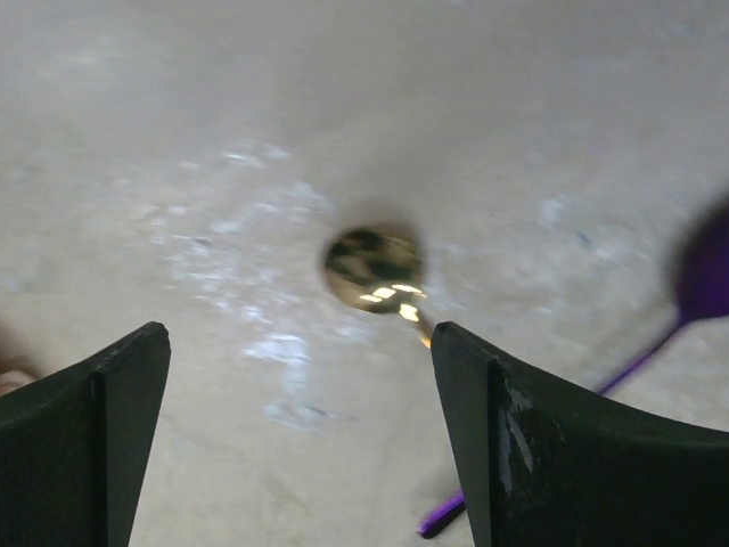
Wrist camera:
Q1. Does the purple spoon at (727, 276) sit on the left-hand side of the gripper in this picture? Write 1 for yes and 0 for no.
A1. 0

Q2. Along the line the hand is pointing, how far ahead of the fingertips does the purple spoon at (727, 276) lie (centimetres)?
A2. Approximately 2.9 centimetres

